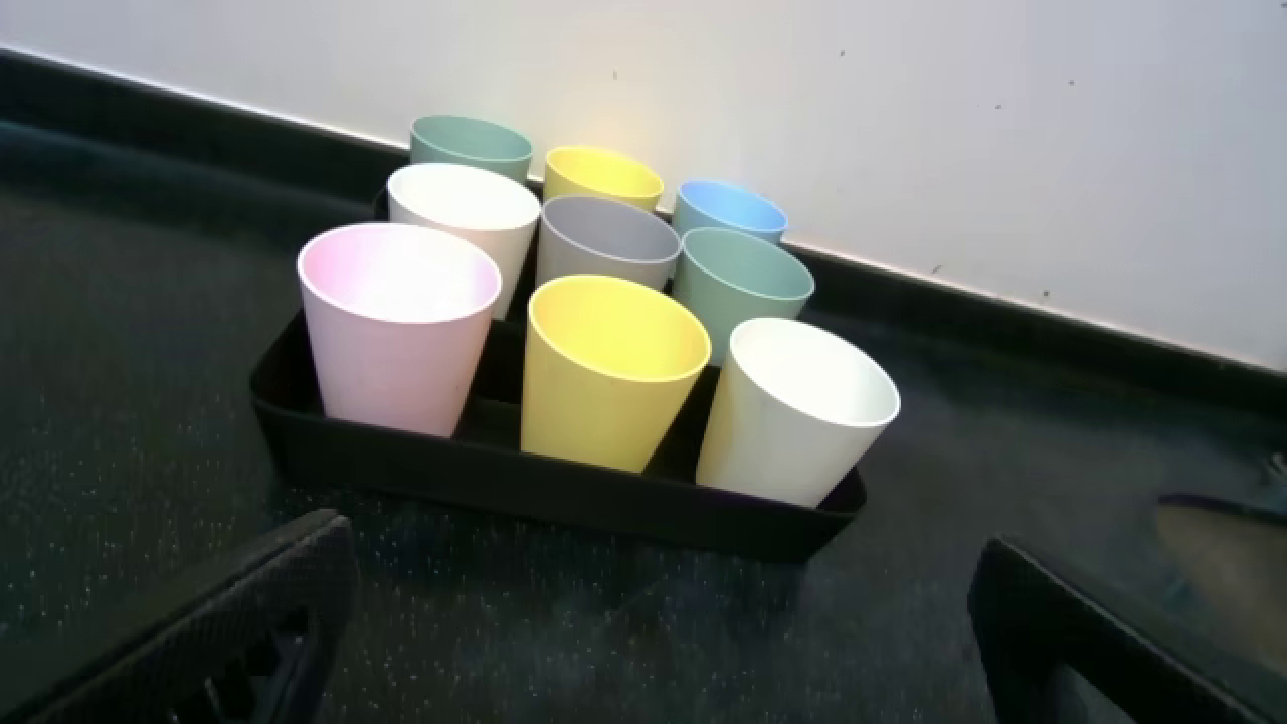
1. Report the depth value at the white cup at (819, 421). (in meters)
0.272
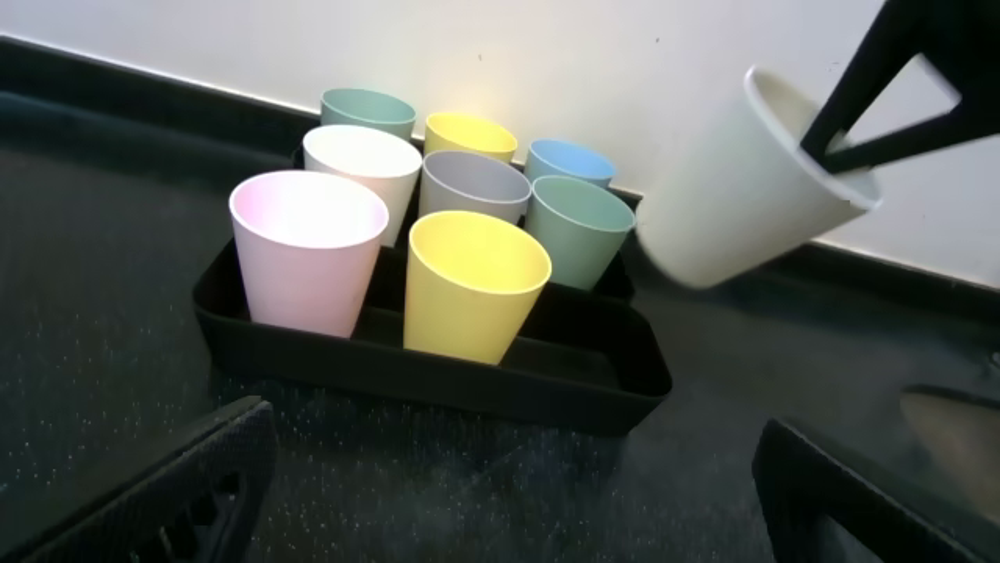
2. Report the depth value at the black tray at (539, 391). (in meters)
0.300
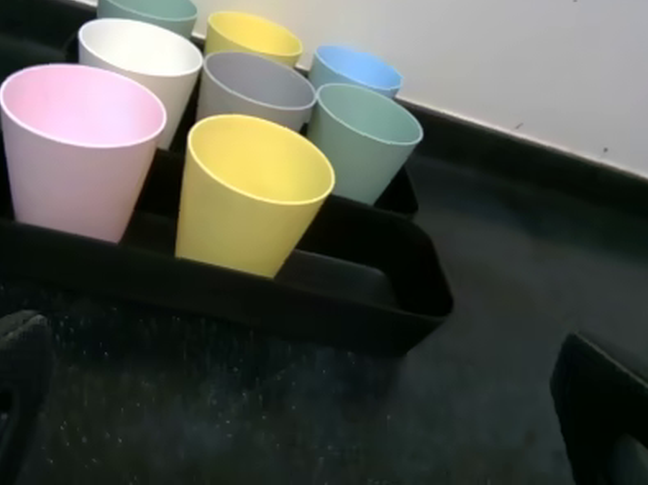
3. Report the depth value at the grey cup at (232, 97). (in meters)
0.345
